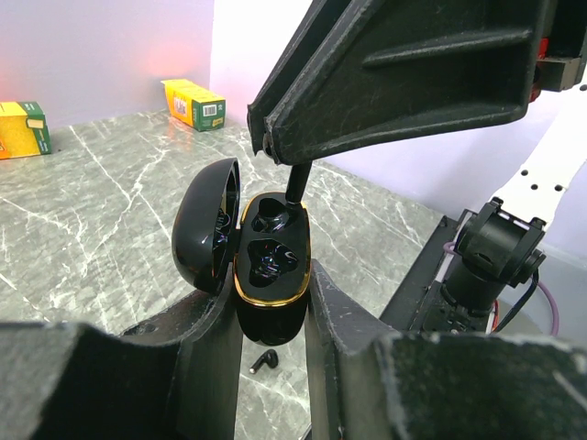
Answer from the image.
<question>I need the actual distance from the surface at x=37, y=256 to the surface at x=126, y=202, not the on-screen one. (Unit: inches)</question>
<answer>6.0 inches.</answer>
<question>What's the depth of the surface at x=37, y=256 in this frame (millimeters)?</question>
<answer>429 millimeters.</answer>
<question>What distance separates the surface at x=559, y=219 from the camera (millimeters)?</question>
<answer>644 millimeters.</answer>
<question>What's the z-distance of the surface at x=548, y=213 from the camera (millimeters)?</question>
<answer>377 millimeters.</answer>
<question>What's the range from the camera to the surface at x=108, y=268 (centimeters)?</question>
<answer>43.5 centimeters.</answer>
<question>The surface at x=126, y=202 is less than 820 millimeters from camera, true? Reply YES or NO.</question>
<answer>YES.</answer>
